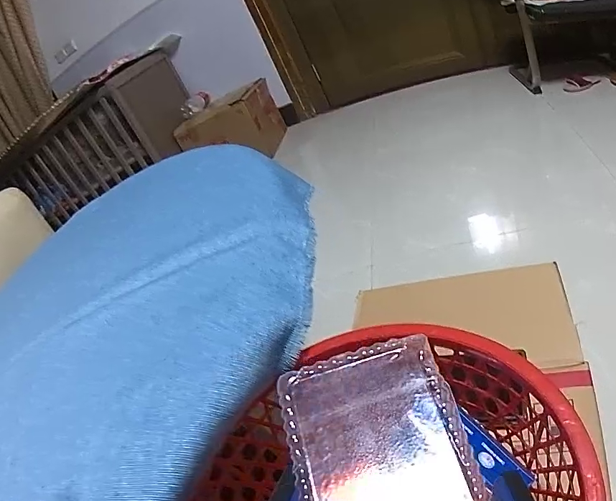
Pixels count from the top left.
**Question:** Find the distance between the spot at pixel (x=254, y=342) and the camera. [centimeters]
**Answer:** Approximately 25 cm.

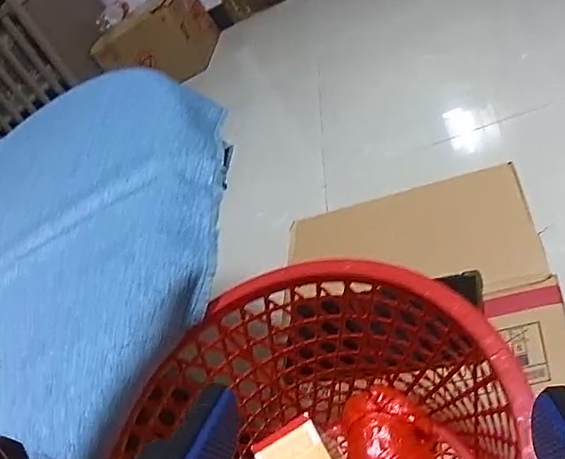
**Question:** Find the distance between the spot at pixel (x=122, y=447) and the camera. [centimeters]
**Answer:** Approximately 26 cm.

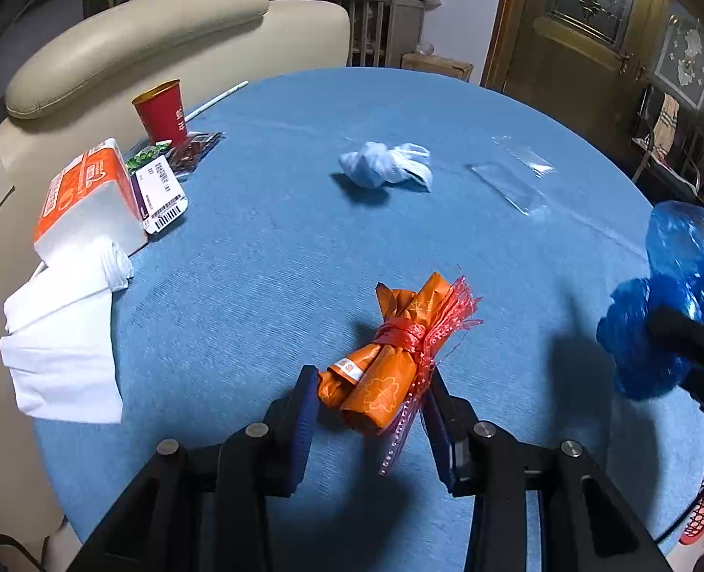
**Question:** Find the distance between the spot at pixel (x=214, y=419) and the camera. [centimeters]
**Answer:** Approximately 13 cm.

